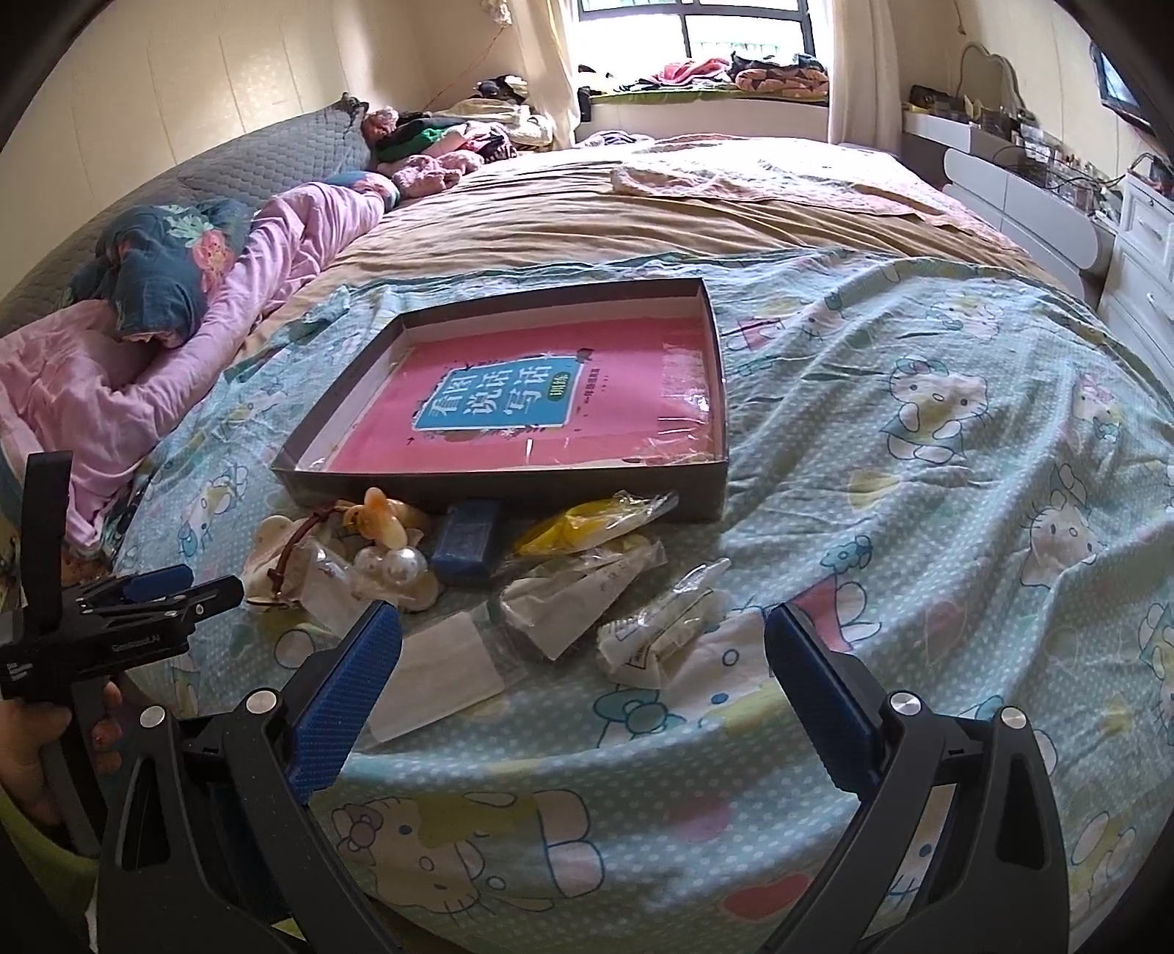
Q1. Which of the flat translucent card at (441, 679) or the shallow dark cardboard box lid has the larger y coordinate if y increases upward in the image?
A1. The shallow dark cardboard box lid

Q2. Which of the pink booklet or the flat translucent card at (441, 679) survives longer if the picture is cropped upward from its bottom?
A2. The pink booklet

Q3. Under the rule 'ignore the pink booklet unless it is the nearer of it and the flat translucent card at (441, 679) to the lens', is the pink booklet ignored?
A3. Yes

